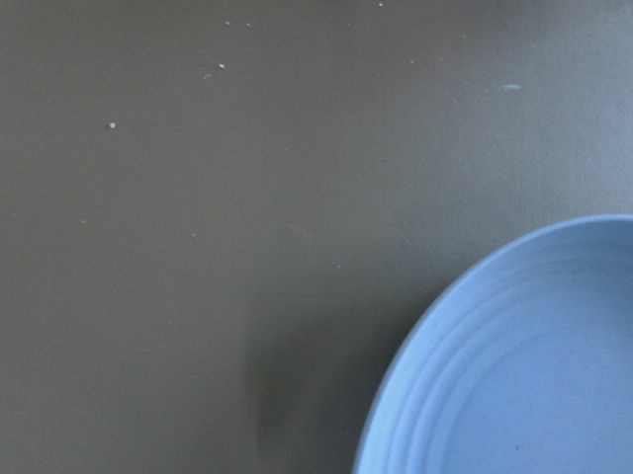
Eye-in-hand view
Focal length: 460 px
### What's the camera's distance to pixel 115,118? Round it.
Pixel 115,118 sits 17 cm from the camera.

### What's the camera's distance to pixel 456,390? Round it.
Pixel 456,390 sits 18 cm from the camera.

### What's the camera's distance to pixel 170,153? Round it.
Pixel 170,153 sits 17 cm from the camera.

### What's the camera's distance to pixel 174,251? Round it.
Pixel 174,251 sits 17 cm from the camera.

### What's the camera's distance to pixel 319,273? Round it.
Pixel 319,273 sits 18 cm from the camera.

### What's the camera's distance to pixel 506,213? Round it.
Pixel 506,213 sits 20 cm from the camera.

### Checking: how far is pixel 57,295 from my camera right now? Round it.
Relative to the camera, pixel 57,295 sits at a depth of 16 cm.

